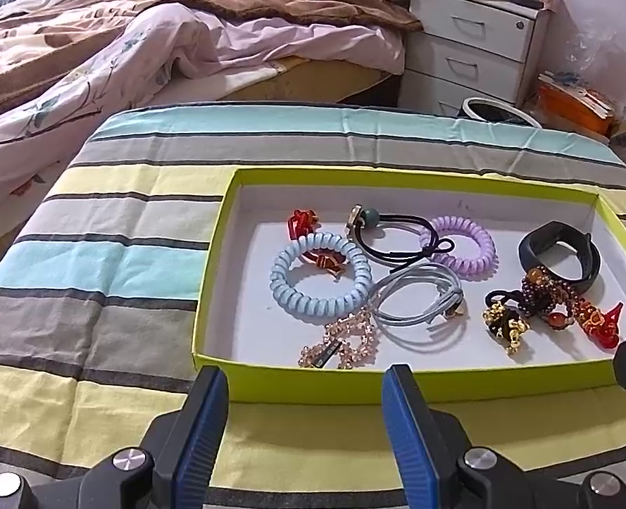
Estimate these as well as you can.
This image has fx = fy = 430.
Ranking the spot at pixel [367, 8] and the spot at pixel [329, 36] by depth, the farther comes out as the spot at pixel [367, 8].
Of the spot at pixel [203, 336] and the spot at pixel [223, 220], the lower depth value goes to the spot at pixel [203, 336].
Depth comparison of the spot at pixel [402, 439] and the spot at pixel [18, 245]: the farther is the spot at pixel [18, 245].
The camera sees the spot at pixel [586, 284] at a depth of 24.0 cm.
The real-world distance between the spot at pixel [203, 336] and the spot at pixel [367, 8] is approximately 127.9 cm.
